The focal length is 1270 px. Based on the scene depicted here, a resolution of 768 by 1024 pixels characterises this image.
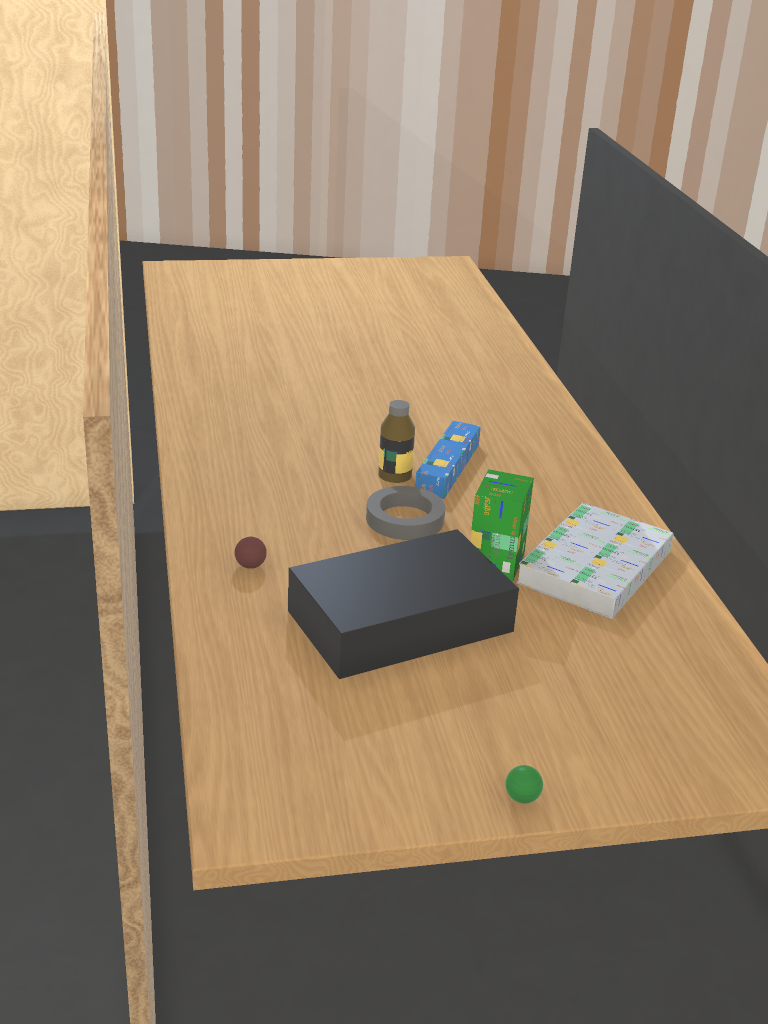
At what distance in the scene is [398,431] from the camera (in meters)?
1.88

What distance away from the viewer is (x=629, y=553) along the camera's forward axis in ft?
5.65

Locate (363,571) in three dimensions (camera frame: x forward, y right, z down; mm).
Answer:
(1585, -26, 74)

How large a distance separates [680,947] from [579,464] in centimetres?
79.5

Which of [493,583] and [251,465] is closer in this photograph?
[493,583]

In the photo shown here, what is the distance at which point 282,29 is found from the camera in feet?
14.52

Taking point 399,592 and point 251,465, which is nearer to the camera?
point 399,592

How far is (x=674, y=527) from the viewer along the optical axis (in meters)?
2.43

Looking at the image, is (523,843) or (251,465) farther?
(251,465)

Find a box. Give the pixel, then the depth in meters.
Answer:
[400, 602], 1.530 meters

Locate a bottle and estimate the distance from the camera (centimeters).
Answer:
(396, 444), 189.2 centimeters

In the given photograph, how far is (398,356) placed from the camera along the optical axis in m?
2.34

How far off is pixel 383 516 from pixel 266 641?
310mm

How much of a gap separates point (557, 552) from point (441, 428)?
44.6cm

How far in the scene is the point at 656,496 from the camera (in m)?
2.51

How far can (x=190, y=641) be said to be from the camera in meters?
1.55

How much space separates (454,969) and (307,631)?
28.76 inches

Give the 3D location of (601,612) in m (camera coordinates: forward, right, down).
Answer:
(1.648, 0.283, 0.131)

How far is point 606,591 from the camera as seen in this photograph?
5.376ft
